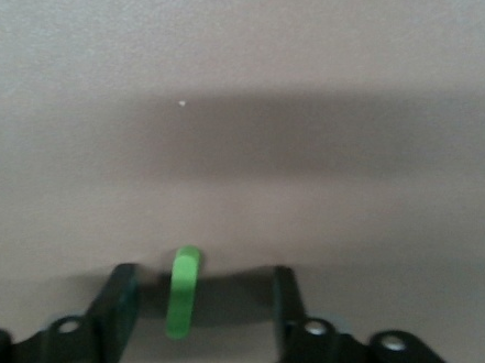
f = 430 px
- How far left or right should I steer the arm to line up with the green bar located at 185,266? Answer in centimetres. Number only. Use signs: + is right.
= -0.7
